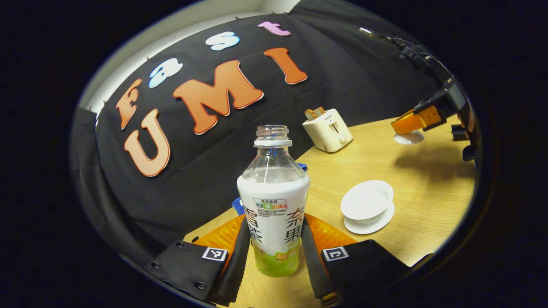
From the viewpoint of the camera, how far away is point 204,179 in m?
0.572

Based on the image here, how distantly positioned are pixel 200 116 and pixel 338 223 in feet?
2.179

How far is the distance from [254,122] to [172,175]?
19.23 inches

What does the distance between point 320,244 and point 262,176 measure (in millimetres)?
74

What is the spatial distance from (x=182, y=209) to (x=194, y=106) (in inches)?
22.74

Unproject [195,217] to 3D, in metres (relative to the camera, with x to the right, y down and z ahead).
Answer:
(-0.404, 0.353, 0.555)

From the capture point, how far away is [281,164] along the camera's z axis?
0.336 ft

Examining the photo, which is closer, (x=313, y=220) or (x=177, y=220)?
(x=313, y=220)

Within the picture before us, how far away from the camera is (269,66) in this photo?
0.605 m

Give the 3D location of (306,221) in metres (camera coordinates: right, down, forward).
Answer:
(0.032, 0.073, 0.120)

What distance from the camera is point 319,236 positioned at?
0.089 metres

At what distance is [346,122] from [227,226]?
0.747 metres

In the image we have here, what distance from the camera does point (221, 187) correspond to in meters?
0.606

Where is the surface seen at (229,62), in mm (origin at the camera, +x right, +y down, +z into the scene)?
(-244, -580, 547)

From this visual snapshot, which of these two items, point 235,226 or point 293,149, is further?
point 293,149

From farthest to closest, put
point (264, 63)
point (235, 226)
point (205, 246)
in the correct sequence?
point (264, 63) > point (235, 226) > point (205, 246)

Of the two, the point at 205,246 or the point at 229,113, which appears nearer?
the point at 205,246

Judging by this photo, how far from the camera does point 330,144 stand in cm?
49.9

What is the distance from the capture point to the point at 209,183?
1.910 ft

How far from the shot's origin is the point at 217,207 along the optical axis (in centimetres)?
60.1

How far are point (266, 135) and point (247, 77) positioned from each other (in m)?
0.660

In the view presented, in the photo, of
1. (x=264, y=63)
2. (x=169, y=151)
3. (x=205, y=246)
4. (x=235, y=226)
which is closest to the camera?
(x=205, y=246)

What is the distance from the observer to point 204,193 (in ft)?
1.882
